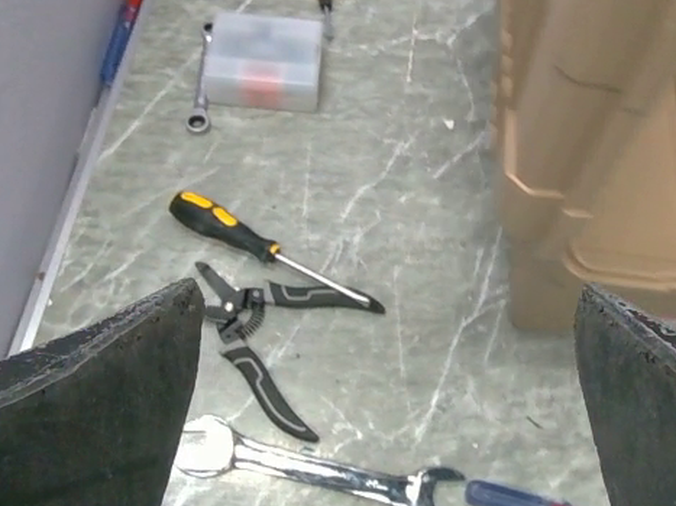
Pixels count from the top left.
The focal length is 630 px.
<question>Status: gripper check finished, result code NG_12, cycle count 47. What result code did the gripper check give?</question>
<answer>NG_12</answer>
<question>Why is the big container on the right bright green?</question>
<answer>It isn't green; the container on the right is brown or tan.</answer>
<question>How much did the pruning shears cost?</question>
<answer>The photo can't tell me that.</answer>
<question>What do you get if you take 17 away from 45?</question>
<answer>28</answer>
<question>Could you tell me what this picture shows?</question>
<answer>It shows several hand tools, including wrenches, a screwdriver and pruning shears, lying on a grey marbled surface beside a brown plastic container, with dark gripper jaws at the edges.</answer>
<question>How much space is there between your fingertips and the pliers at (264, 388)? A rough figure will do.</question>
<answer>The pliers at (264, 388) sits 38 cm from the gripper's fingertips.</answer>
